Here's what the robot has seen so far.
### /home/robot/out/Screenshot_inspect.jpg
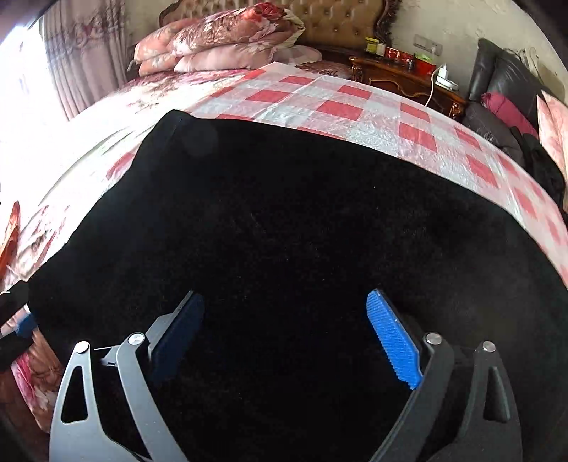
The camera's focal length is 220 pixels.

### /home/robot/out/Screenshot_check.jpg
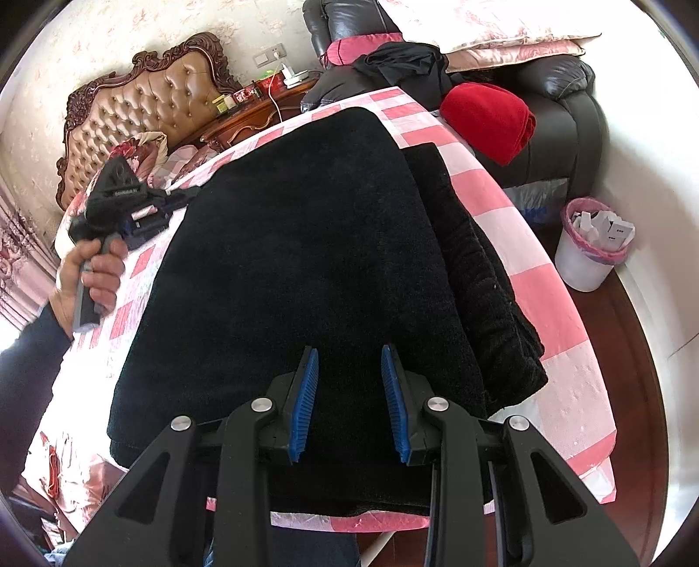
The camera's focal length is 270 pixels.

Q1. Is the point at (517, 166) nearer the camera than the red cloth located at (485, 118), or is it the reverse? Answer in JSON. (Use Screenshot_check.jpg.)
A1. {"estimate": "red cloth located at (485, 118)"}

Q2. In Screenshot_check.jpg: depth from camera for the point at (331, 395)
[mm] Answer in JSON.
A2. {"estimate_mm": 118}

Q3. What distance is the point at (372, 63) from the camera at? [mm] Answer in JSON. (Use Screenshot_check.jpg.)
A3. {"estimate_mm": 539}

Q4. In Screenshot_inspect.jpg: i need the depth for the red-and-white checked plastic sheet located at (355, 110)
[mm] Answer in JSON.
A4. {"estimate_mm": 261}

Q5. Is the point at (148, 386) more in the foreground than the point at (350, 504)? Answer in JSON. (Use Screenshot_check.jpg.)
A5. {"estimate": false}

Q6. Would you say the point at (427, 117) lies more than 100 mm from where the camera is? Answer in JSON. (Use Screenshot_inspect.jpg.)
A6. {"estimate": true}

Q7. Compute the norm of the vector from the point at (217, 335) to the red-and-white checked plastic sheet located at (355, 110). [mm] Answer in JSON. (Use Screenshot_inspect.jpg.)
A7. {"estimate_mm": 307}

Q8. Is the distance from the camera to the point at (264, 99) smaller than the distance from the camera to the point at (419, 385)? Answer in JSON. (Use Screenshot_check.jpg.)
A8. {"estimate": false}

